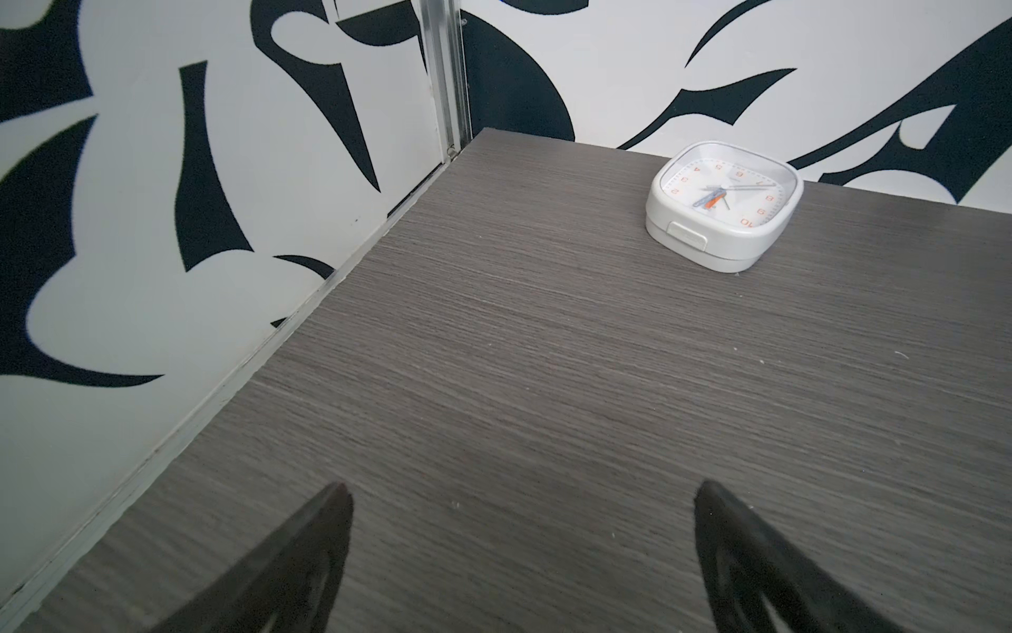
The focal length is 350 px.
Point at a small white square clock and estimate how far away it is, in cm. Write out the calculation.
Position in the image: (725, 194)
Edges: (691, 260), (746, 149)
Apparent size = sqrt((746 - 691)**2 + (260 - 149)**2) = 124 px
Real size ~ 9.7 cm
Depth = focal length * real size / apparent size = 350 * 9.7 / 124 = 27.4 cm
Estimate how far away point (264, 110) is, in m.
0.246
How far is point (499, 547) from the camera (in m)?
0.153
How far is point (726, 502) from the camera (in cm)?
8.2
